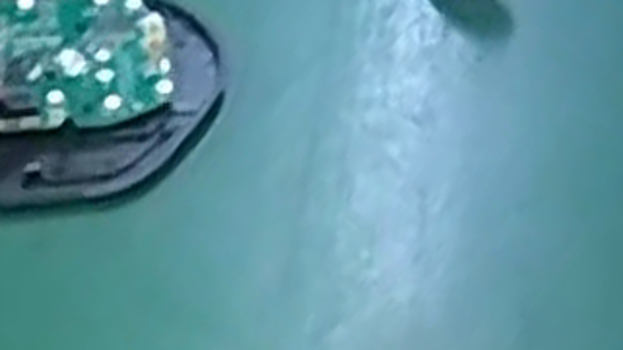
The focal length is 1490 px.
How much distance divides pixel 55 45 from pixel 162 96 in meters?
0.032

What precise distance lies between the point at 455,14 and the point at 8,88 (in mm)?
123

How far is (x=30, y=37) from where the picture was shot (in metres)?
0.371

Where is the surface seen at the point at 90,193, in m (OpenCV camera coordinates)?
(-0.051, 0.004, 0.346)

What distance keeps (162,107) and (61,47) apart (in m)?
0.032

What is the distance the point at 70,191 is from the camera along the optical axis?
344 millimetres

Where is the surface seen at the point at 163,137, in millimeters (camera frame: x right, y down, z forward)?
(-36, -9, 358)

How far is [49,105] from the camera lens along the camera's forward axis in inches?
13.97

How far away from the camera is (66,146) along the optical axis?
13.81 inches

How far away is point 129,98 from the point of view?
0.360 meters

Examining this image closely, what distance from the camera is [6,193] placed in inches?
13.45

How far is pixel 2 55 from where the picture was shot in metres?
0.366

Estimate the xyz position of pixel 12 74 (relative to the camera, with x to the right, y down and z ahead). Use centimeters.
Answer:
(-7.3, -2.4, 36.2)

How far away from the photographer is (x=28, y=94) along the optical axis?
35.5 cm

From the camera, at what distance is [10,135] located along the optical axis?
0.350 metres
